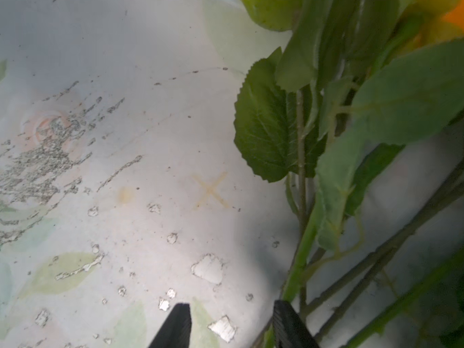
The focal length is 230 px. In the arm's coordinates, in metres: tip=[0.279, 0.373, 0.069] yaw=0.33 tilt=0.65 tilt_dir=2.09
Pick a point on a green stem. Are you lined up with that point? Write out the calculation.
Green stem: at (375, 327)
Going straight down, the gripper lands at: (239, 281)
Offset right in the image ≈ 0.079 m
Offset up in the image ≈ -0.021 m
Image right, in the arm's axes = (cos(yaw), sin(yaw)) = (cos(0.33), sin(0.33)) = (0.946, 0.324)
Image up, in the arm's axes = (-sin(yaw), cos(yaw)) = (-0.324, 0.946)
Move = offset right * image right + offset up * image up = 0.079 * (0.946, 0.324) + (-0.021) * (-0.324, 0.946) = (0.082, 0.006) m
New position = tip + move = (0.279, 0.373) + (0.082, 0.006) = (0.361, 0.379) m
Length of the move = sqrt(0.082^2 + 0.006^2) = 0.082 m
Lined up (within 0.02 m)? 0.082 >= 0.02, so no
